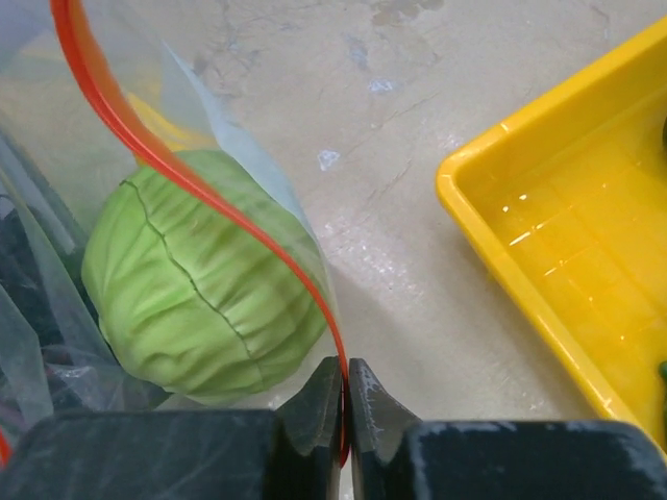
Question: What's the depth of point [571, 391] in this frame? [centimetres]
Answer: Maybe 25.4 centimetres.

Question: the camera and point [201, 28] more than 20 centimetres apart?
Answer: Yes.

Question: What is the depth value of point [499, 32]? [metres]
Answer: About 0.331 metres.

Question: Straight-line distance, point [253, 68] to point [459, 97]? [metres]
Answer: Somewhere around 0.173 metres.

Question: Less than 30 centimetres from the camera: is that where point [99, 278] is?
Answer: Yes.

